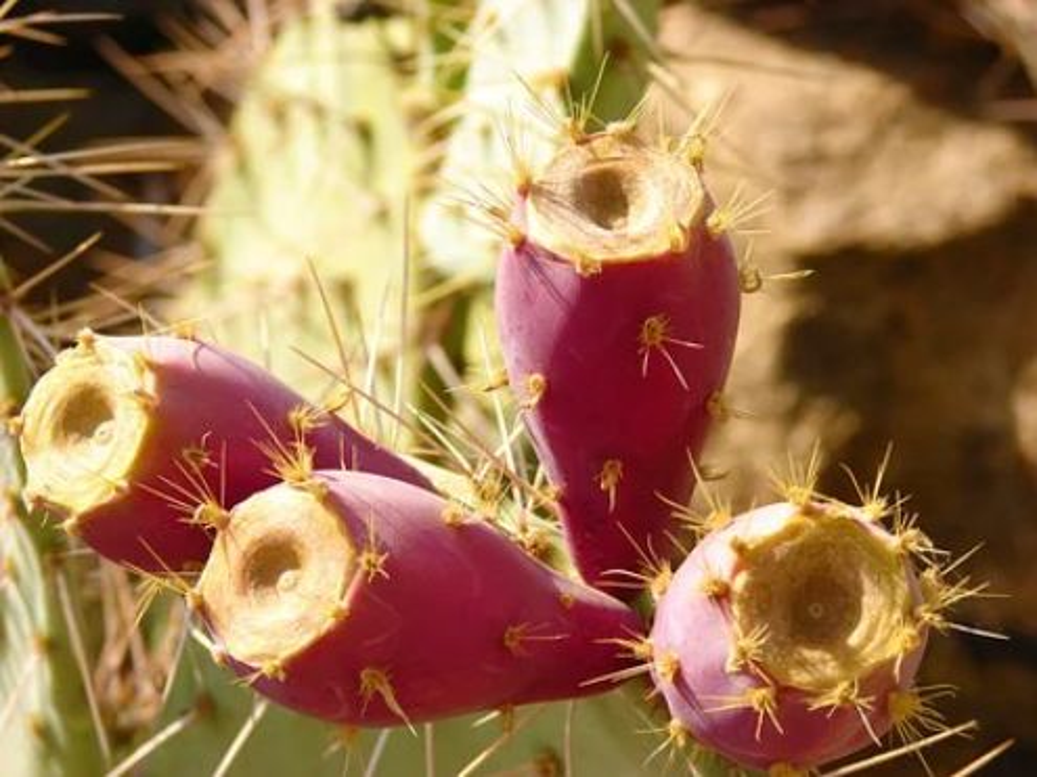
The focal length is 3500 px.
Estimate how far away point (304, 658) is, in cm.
43.7
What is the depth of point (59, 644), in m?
0.604
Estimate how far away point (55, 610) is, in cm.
60.4
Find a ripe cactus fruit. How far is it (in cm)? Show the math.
Pixel: (619, 336)
Endpoints: (614, 126), (614, 583)
Apparent size = 583 - 126 = 457 px
Physical size ~ 6.1 cm
Depth = focal length * physical size / apparent size = 3500 * 6.1 / 457 = 46.7 cm
